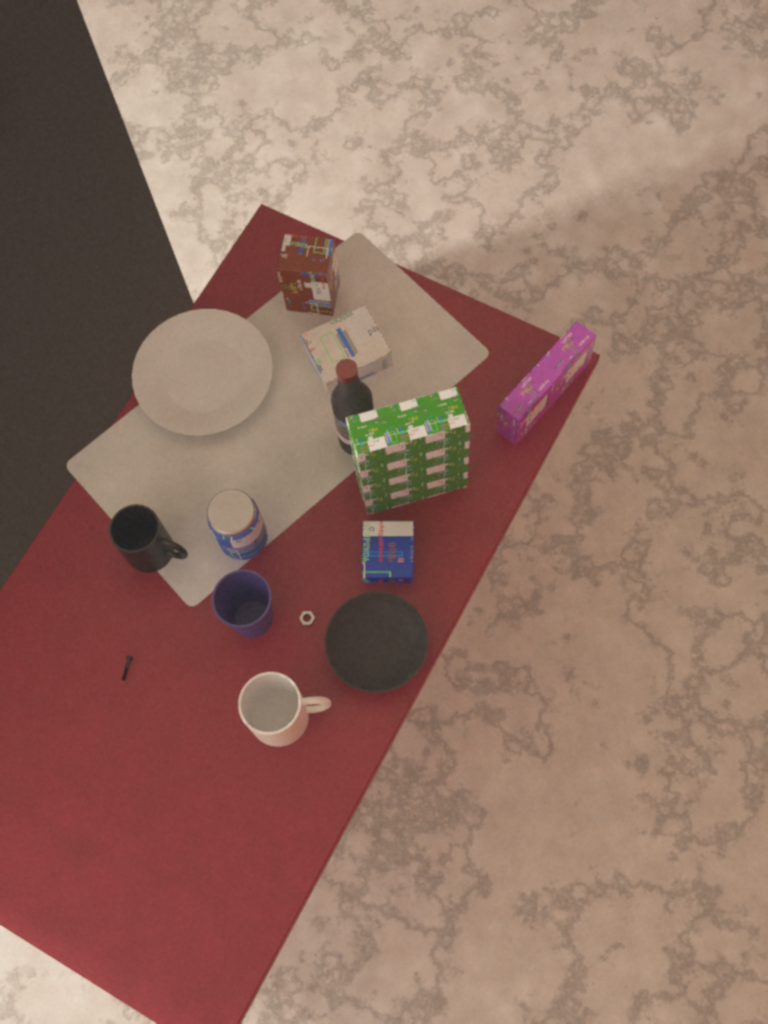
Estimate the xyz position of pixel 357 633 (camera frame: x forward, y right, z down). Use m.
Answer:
(1.692, -0.038, 0.175)

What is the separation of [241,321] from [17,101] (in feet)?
1.486

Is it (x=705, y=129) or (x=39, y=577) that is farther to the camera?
(x=705, y=129)

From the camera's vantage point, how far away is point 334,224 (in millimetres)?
2804

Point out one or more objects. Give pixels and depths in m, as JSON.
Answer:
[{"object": "box", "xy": [545, 383], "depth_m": 1.722}, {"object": "jar", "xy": [237, 524], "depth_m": 1.640}]

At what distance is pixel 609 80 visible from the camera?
2.913 meters

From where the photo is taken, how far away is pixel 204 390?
1840 mm

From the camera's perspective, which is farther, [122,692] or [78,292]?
[78,292]

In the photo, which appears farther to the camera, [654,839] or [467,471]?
[654,839]

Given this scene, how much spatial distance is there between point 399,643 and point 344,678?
0.099 metres

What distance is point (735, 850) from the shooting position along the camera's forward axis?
2263 mm

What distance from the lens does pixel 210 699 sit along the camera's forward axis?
1672mm

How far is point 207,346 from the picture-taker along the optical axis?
186.7 centimetres

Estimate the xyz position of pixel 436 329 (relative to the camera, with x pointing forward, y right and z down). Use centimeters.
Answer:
(186.3, 8.3, -29.0)

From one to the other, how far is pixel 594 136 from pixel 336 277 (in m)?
1.278

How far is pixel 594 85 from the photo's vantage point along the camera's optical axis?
9.546 feet

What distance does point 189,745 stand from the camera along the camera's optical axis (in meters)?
1.651

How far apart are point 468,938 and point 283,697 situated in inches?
33.22
